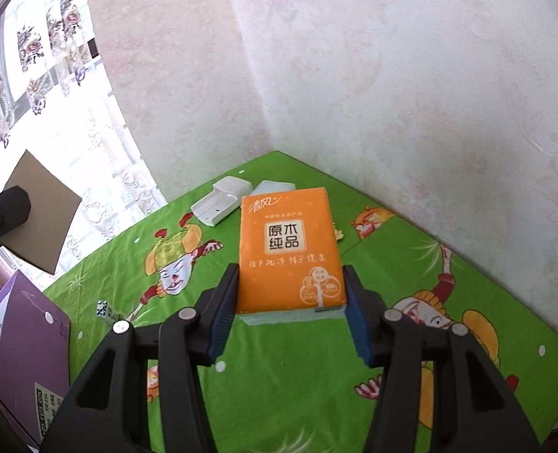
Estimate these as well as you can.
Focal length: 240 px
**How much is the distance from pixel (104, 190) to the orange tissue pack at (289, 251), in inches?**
~30.3 in.

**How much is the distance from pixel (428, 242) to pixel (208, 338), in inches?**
~8.7 in.

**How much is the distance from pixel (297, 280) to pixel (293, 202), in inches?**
~1.8 in.

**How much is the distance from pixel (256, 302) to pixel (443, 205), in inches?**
~7.4 in.

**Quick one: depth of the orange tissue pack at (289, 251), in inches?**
~4.5 in.

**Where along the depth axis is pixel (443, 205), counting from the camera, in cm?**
~18.1 cm.

